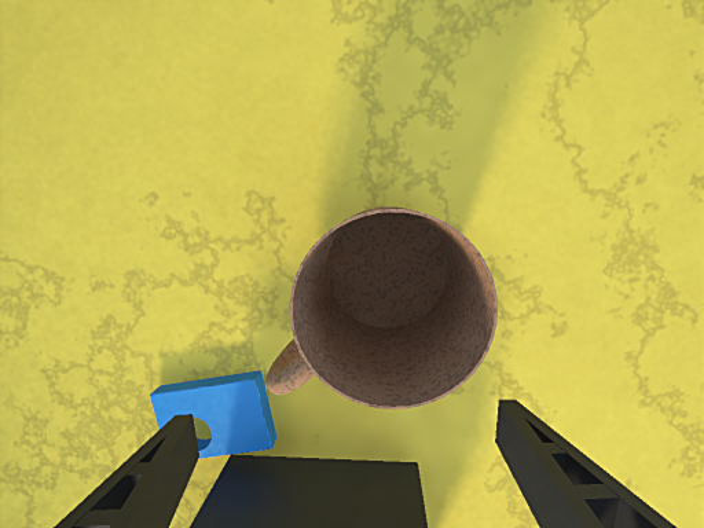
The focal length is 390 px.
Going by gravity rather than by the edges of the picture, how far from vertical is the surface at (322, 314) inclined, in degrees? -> 1 degree
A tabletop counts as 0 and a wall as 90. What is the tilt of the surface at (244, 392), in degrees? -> 0 degrees
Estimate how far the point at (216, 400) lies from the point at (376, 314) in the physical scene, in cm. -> 10.8 cm
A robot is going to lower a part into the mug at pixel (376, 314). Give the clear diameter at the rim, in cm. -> 7.0 cm
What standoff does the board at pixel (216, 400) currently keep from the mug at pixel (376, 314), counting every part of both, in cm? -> 3.8 cm
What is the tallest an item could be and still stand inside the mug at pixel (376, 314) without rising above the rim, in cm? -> 8.3 cm
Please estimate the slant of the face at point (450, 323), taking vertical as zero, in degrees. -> 1 degree
